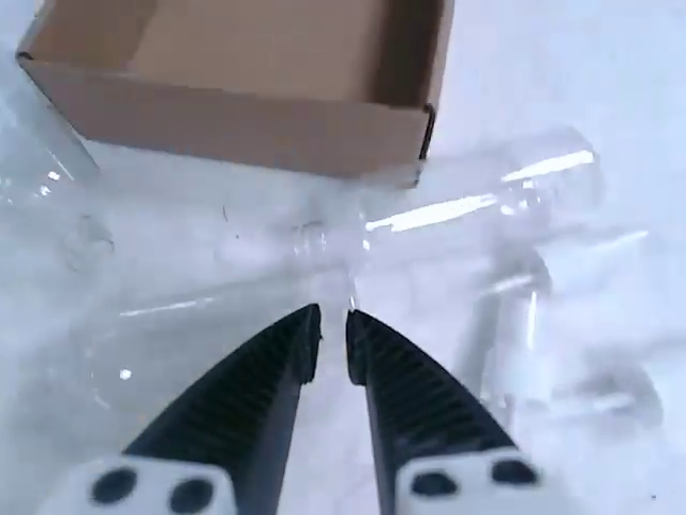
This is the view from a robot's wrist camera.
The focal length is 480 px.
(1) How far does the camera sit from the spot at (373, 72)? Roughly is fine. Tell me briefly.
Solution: Roughly 0.23 metres from the viewpoint.
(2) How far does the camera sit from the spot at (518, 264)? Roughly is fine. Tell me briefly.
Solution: Roughly 0.19 metres from the viewpoint.
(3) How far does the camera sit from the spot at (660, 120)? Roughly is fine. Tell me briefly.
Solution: Roughly 0.23 metres from the viewpoint.
